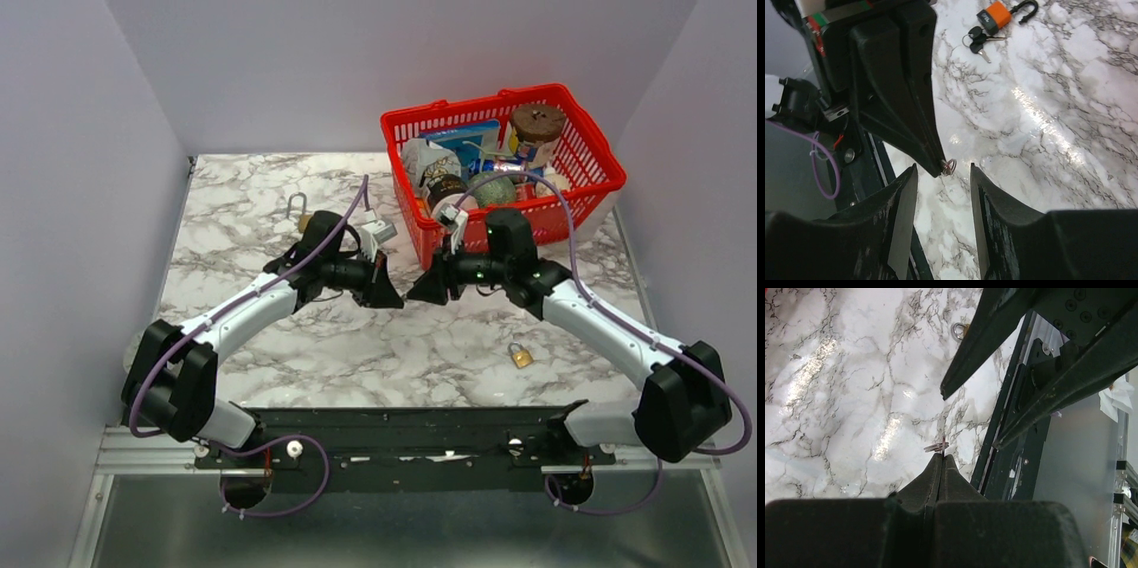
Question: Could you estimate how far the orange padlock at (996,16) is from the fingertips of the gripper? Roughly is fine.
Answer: 12 inches

